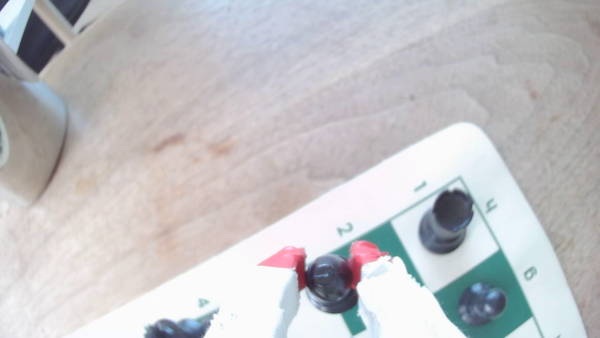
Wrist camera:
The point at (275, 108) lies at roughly 0.195 meters from the camera.
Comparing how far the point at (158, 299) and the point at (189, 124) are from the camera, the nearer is the point at (158, 299).
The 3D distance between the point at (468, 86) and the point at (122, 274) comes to 0.209 meters.
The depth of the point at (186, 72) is 0.219 meters.
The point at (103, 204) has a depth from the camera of 0.200 meters.
